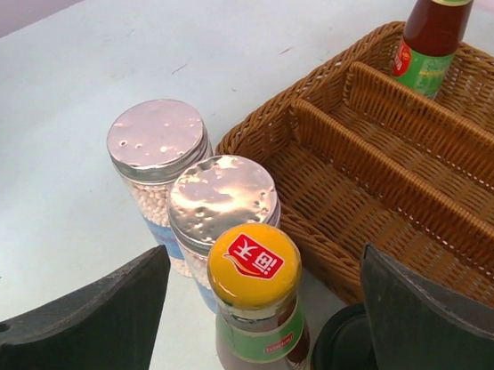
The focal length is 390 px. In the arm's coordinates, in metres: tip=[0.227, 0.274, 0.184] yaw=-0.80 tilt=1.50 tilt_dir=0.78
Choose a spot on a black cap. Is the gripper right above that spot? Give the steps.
Black cap: at (349, 365)
Spot straight below the gripper: (262, 257)
Gap right in the picture: about 0.039 m
Gap up in the picture: about -0.026 m
Picture right, in the arm's axes = (cos(yaw), sin(yaw)) = (cos(-0.80), sin(-0.80)) = (0.697, -0.717)
Picture up, in the arm's axes = (-sin(yaw), cos(yaw)) = (0.717, 0.697)
Move = gap right * picture right + gap up * picture up = 0.039 * (0.697, -0.717) + (-0.026) * (0.717, 0.697) = (0.009, -0.046) m
New position = tip + move = (0.227, 0.274) + (0.009, -0.046) = (0.236, 0.228) m
Length of the move = sqrt(0.009^2 + (-0.046)^2) = 0.047 m
Lined up (within 0.02 m)? 0.047 >= 0.02, so no
